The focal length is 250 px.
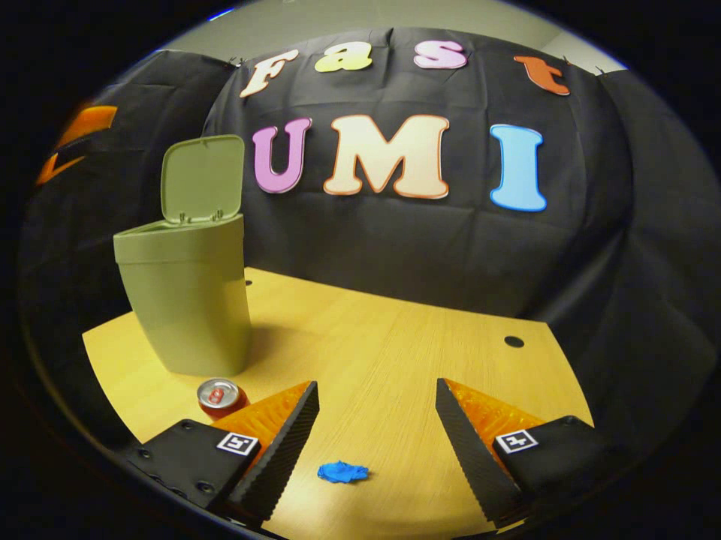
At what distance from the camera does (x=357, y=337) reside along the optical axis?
0.565 meters

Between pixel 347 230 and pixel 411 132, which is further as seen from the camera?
pixel 347 230

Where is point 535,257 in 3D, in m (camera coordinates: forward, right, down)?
(0.598, 0.540, -0.049)

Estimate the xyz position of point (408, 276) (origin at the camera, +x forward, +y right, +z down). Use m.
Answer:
(0.771, 0.156, 0.023)

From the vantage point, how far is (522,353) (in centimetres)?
47.7

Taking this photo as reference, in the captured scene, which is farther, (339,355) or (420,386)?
(339,355)

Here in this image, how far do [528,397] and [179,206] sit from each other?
875mm

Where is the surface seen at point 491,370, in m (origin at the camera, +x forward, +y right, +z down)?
(0.428, 0.287, 0.253)

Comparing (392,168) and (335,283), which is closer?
(392,168)

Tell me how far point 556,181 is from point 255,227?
1.133 m

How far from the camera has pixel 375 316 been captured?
2.199ft

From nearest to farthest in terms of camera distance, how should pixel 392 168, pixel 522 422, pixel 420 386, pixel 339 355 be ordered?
1. pixel 522 422
2. pixel 420 386
3. pixel 339 355
4. pixel 392 168

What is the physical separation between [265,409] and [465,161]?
767 millimetres

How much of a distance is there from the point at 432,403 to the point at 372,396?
110 millimetres

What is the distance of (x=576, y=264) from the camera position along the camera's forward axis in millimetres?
543

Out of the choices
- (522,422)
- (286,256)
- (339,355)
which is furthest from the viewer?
(286,256)

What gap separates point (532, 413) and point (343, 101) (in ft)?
3.700

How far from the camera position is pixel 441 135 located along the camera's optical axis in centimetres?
59.5

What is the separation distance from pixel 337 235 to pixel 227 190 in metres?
0.435

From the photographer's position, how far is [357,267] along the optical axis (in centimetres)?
81.9

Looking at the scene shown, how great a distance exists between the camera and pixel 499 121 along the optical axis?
52.0cm

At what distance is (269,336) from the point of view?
53.5cm

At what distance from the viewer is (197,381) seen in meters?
0.339
